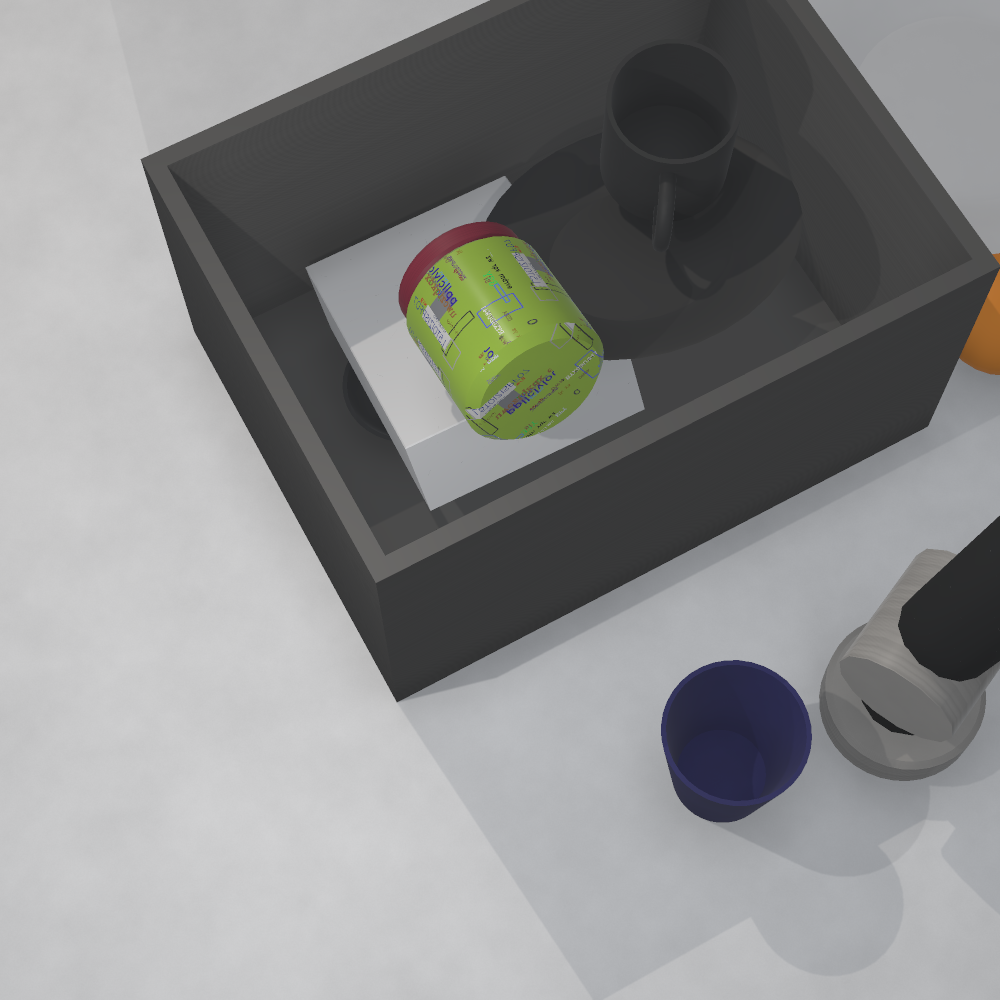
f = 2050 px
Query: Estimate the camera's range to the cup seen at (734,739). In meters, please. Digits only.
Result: 1.28
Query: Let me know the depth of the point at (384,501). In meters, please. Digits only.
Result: 1.35
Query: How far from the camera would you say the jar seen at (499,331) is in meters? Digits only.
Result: 1.12
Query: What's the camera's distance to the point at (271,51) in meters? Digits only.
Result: 1.48
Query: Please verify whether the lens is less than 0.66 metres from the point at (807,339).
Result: No.
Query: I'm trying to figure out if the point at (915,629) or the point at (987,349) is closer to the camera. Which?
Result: point at (915,629)
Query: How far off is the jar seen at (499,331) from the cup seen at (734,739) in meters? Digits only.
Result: 0.33
